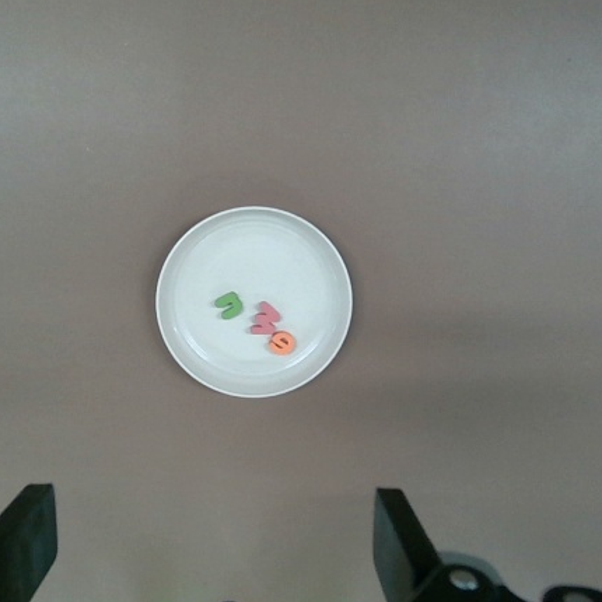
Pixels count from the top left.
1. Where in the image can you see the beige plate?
(210, 261)
